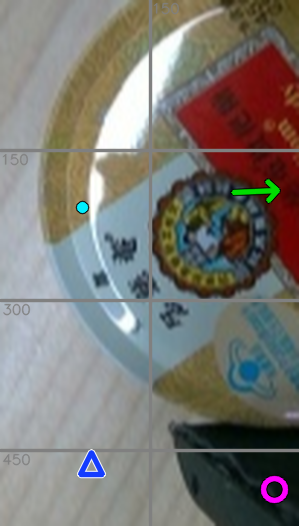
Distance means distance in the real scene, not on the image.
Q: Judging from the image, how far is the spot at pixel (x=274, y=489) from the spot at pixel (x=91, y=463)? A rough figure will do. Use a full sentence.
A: The distance from the spot at pixel (x=274, y=489) to the spot at pixel (x=91, y=463) is 0.05 m.
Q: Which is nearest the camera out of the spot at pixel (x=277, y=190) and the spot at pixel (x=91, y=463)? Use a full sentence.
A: Measured from the camera, the closer of the spot at pixel (x=277, y=190) and the spot at pixel (x=91, y=463) is the spot at pixel (x=277, y=190).
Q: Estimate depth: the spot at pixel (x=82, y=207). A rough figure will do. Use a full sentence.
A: By my estimate, the spot at pixel (x=82, y=207) is 0.08 m from the camera.
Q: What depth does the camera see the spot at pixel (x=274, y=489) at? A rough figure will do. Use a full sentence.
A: The distance from the camera to the spot at pixel (x=274, y=489) is 0.07 m.
